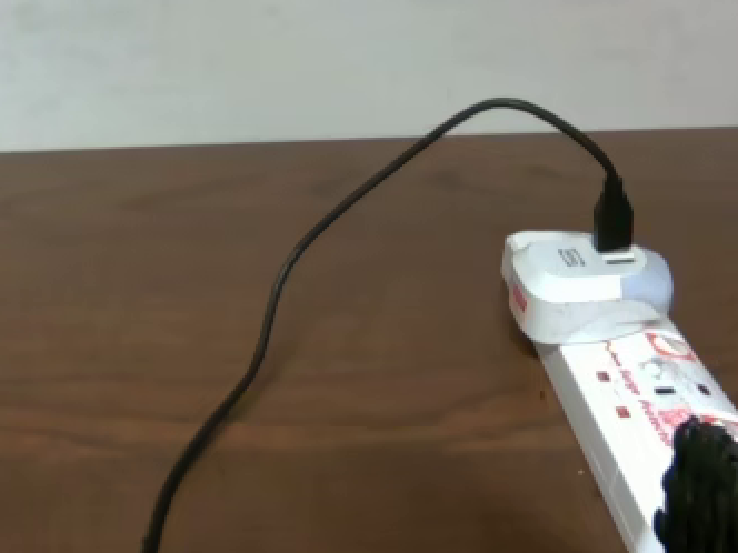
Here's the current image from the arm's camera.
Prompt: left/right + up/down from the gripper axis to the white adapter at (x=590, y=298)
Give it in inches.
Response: In the end effector's frame, pointing the fingers straight at the white adapter at (x=590, y=298) calls for a shift of 5.2in right and 3.1in down.

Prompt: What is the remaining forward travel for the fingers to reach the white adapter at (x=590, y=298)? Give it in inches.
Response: The forward offset of the white adapter at (x=590, y=298) from the gripper's fingertips along the gripper's axis is 8.4in.

